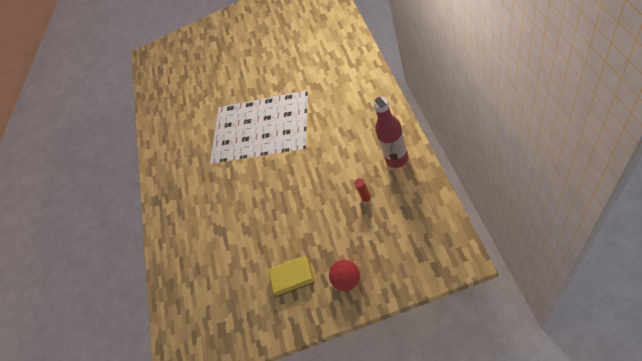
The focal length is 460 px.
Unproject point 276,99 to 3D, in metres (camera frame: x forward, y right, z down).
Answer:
(1.394, -0.134, -0.245)

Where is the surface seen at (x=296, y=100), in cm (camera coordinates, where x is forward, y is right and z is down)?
(136.9, -7.4, -23.8)

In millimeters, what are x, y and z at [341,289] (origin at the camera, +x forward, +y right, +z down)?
(1006, 45, 238)

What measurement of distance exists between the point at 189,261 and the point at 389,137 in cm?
61.1

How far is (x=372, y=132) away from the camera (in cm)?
123.3

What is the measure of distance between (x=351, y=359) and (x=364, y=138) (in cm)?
94.6

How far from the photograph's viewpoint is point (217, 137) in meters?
1.390

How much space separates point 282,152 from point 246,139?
5.36 inches

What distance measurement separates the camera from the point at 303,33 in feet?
4.931

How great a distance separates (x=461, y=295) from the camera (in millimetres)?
1741

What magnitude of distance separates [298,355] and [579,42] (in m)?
1.527

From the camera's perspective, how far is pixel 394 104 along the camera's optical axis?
1256 mm

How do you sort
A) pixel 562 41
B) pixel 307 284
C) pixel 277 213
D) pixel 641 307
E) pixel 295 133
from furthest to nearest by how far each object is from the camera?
1. pixel 641 307
2. pixel 295 133
3. pixel 277 213
4. pixel 307 284
5. pixel 562 41

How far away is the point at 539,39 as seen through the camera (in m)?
0.766

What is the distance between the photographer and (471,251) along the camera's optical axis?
100.5 cm

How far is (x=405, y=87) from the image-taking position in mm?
2293

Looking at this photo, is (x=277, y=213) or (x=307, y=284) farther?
(x=277, y=213)

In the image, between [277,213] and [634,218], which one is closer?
[277,213]

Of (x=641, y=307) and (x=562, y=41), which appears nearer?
(x=562, y=41)

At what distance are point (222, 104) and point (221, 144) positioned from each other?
0.155 meters

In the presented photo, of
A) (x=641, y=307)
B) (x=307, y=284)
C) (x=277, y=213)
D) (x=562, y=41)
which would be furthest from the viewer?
(x=641, y=307)

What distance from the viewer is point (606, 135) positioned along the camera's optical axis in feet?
2.251

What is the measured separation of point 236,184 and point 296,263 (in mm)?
330
